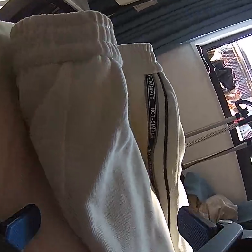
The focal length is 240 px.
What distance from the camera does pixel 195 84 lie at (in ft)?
5.155

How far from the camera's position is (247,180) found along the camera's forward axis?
1571mm

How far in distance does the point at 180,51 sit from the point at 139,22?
1.116 ft

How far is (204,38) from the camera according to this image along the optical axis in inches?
60.47

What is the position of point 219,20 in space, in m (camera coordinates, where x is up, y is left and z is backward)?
(0.697, -0.614, -1.396)

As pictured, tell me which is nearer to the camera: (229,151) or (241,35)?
(229,151)

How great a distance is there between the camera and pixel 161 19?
4.960 feet

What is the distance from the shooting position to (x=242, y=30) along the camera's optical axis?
60.46 inches

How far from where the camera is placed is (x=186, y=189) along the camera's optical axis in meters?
1.352

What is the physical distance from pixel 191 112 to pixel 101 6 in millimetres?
932

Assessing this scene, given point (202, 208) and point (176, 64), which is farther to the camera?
point (176, 64)

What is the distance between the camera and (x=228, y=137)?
1570 mm

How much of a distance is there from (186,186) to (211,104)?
1.872ft

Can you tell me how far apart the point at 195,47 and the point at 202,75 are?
0.201 metres

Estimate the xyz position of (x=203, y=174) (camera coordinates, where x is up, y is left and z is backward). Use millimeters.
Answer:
(-327, -538, -1592)

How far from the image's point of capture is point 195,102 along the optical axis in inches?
62.09

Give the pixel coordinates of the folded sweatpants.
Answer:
[92,135]
